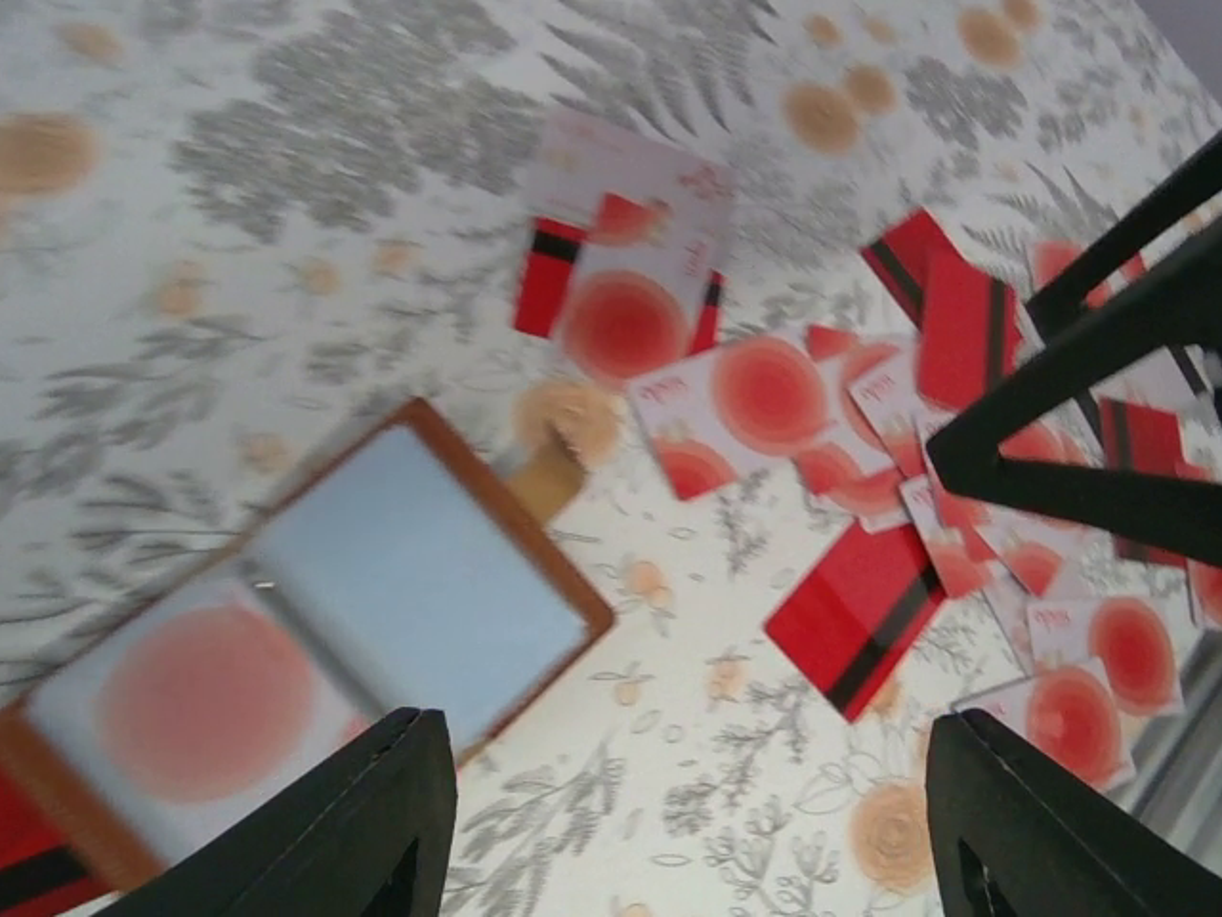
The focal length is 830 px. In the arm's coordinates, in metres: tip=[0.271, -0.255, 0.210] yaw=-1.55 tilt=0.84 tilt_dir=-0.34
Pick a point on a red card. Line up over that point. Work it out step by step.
Red card: at (852, 616)
Spot straight below the gripper: (483, 748)
Gap right in the image: about 0.146 m
Gap up in the image: about 0.050 m
Image right, in the arm's axes = (cos(yaw), sin(yaw)) = (cos(-1.55), sin(-1.55)) = (0.021, -1.000)
Image up, in the arm's axes = (-sin(yaw), cos(yaw)) = (1.000, 0.021)
Move = gap right * image right + gap up * image up = 0.146 * (0.021, -1.000) + 0.050 * (1.000, 0.021) = (0.053, -0.145) m
Target = tip + move = (0.271, -0.255) + (0.053, -0.145) = (0.324, -0.400) m
Distance to move = sqrt(0.053^2 + (-0.145)^2) = 0.154 m
Lined up already (within 0.02 m)? 0.154 >= 0.02, so no
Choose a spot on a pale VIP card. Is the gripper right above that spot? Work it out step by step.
Pale VIP card: at (1112, 629)
Spot straight below the gripper: (483, 748)
Gap right in the image: about 0.284 m
Gap up in the image: about 0.048 m
Image right, in the arm's axes = (cos(yaw), sin(yaw)) = (cos(-1.55), sin(-1.55)) = (0.021, -1.000)
Image up, in the arm's axes = (-sin(yaw), cos(yaw)) = (1.000, 0.021)
Move = gap right * image right + gap up * image up = 0.284 * (0.021, -1.000) + 0.048 * (1.000, 0.021) = (0.054, -0.283) m
Target = tip + move = (0.271, -0.255) + (0.054, -0.283) = (0.325, -0.538) m
Distance to move = sqrt(0.054^2 + (-0.283)^2) = 0.288 m
Lined up (within 0.02 m)? 0.288 >= 0.02, so no
